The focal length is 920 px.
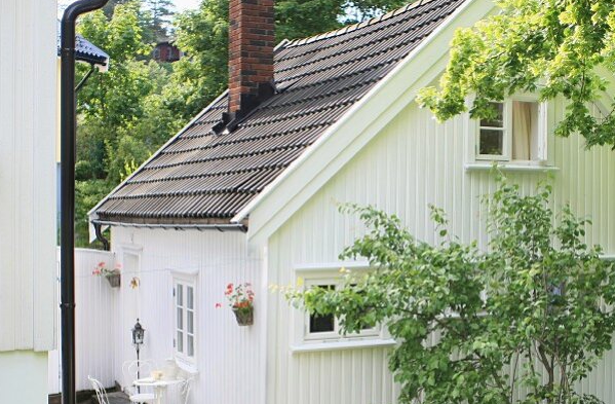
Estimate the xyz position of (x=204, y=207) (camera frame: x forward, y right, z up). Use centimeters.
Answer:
(1076, -119, -6)

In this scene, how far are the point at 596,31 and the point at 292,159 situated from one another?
337 cm

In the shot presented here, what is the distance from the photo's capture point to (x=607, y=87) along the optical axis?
10675 millimetres

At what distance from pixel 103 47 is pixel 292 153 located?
13.9m

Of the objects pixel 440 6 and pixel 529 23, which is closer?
pixel 529 23

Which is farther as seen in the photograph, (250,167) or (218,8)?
(218,8)

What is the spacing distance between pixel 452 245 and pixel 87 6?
4.19 metres

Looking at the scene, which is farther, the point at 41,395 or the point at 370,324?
the point at 370,324

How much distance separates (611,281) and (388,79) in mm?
3180

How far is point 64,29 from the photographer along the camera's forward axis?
26.5 ft

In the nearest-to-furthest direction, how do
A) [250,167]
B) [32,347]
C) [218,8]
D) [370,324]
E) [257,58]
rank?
[32,347]
[370,324]
[250,167]
[257,58]
[218,8]

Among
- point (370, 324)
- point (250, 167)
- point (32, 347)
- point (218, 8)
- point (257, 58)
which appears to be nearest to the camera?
point (32, 347)

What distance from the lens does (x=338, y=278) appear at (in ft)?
33.5

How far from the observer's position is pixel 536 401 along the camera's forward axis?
9.32 metres

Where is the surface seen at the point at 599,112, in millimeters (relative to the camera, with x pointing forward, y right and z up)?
(11503, 3637, 1110)

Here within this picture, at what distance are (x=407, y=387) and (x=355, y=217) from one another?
2042 millimetres

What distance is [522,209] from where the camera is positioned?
9.64 metres

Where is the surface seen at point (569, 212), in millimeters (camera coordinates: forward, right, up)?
(9803, 2802, -110)

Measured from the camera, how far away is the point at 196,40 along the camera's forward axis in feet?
81.9

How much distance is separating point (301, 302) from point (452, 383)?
5.77 ft

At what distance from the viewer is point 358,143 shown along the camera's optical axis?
10102 millimetres

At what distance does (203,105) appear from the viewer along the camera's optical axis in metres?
24.7

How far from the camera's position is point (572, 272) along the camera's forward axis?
31.0 ft
